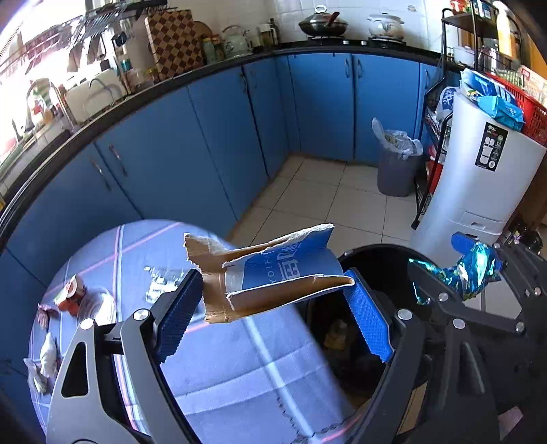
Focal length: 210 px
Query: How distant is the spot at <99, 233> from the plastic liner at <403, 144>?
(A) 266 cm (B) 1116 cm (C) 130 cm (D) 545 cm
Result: C
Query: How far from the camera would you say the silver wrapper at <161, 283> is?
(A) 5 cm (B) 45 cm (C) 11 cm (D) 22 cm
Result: D
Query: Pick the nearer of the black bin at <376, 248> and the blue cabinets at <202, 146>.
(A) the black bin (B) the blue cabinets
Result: A
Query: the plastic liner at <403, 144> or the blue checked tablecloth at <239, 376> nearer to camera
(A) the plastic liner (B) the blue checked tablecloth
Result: B
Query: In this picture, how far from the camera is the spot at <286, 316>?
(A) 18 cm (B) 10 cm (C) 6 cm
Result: A
